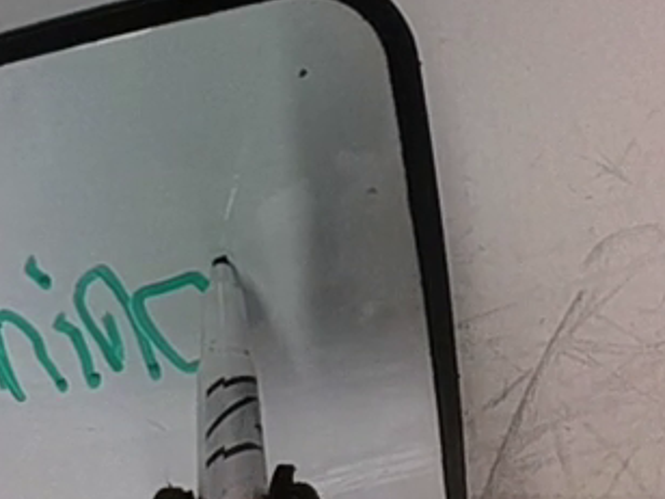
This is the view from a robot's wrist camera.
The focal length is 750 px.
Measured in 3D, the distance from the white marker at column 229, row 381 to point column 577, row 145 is 0.258 meters.
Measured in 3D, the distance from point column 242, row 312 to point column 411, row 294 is 0.036 meters.
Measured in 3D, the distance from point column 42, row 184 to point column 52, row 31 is 0.031 meters.
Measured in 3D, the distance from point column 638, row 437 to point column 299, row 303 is 0.183 meters.
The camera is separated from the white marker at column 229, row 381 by 0.116 meters.
